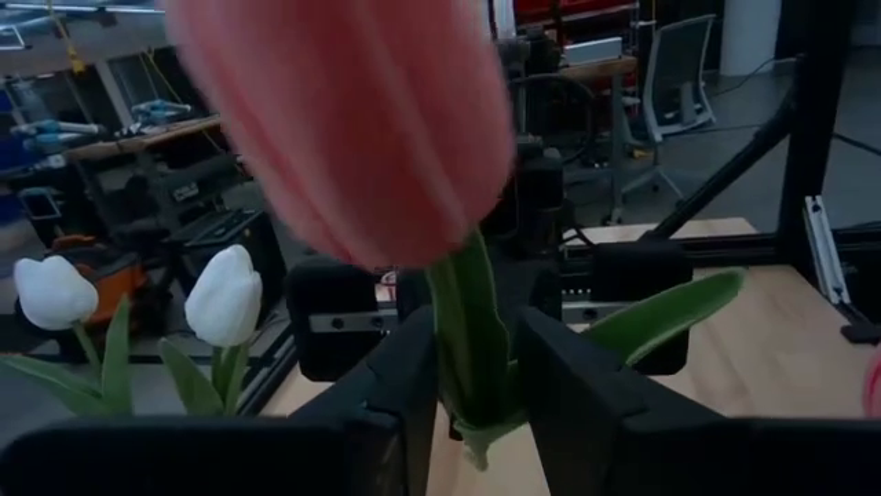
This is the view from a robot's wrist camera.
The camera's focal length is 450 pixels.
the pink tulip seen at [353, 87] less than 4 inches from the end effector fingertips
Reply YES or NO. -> YES
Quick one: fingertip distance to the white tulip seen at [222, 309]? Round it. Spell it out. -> six inches
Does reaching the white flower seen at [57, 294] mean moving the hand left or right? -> left
